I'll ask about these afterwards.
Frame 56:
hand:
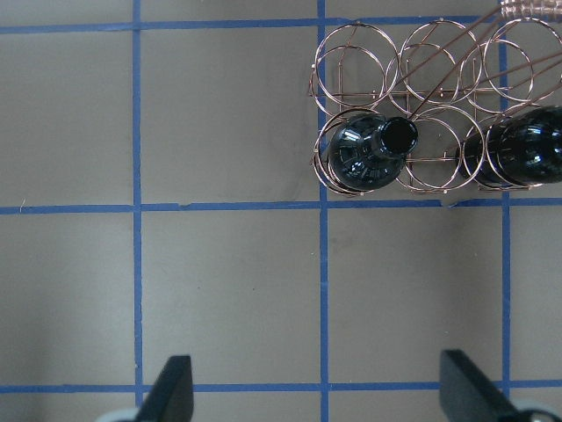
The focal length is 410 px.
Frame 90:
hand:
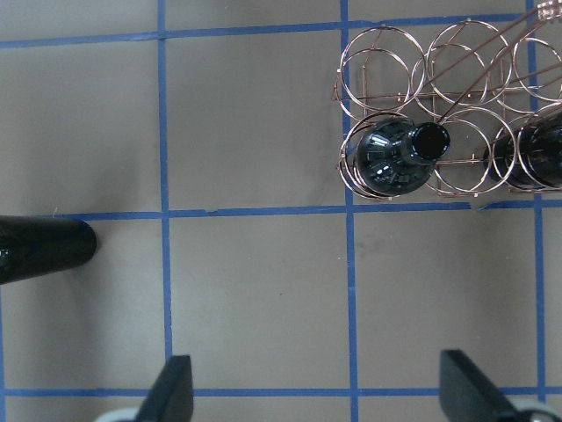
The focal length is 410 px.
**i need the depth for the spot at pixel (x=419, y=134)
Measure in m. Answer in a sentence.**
It's 0.275m away.

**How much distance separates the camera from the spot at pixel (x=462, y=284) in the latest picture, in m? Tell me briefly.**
Estimated at 0.521m.

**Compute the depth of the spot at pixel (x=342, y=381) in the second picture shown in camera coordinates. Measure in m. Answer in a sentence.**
It's about 0.531m away.

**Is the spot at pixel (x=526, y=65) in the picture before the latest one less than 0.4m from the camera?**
No.

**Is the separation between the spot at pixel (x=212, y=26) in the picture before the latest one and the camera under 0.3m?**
No.

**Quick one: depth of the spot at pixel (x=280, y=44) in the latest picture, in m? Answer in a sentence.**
The spot at pixel (x=280, y=44) in the latest picture sits about 0.532m away.

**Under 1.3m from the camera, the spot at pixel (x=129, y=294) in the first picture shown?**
Yes.

